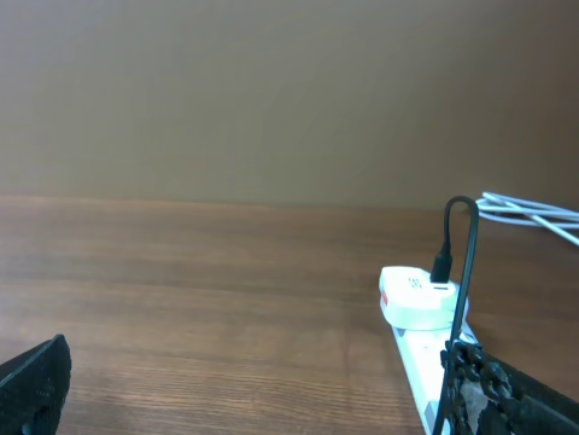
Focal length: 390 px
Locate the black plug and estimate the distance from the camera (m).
(442, 268), 0.358 meters
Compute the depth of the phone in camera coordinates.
phone not found
